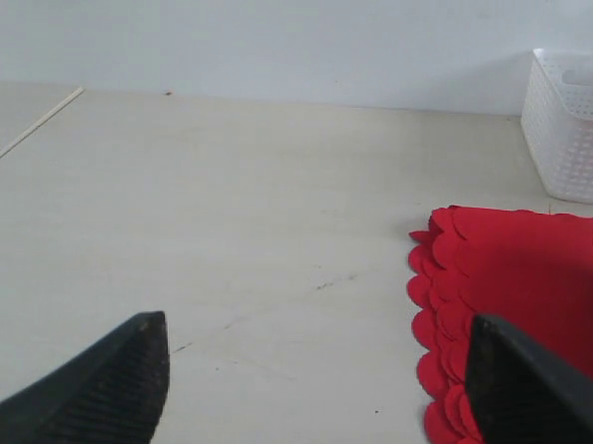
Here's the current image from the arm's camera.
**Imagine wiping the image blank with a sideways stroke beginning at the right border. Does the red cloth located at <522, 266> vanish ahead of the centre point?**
Yes

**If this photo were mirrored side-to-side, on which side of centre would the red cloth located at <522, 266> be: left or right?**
Left

